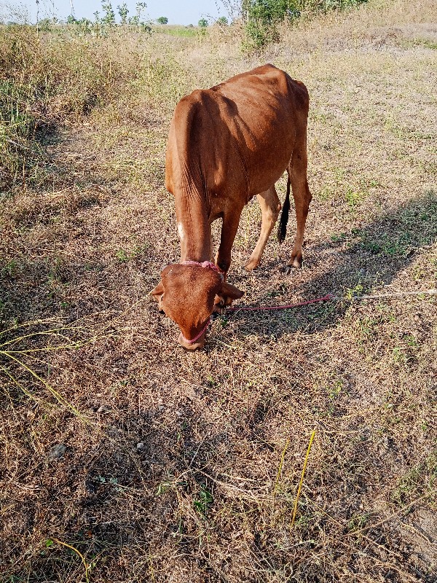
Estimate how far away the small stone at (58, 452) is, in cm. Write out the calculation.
Endpoints: (48, 457), (66, 446)
Physical size ≈ 13.1 cm
Apparent size = √((66 - 48)² + (457 - 446)²) = 21 px
Focal length ≈ 460 px
Distance from the camera = focal length × physical size / apparent size = 460 × 13.1 / 21 = 287.0 cm
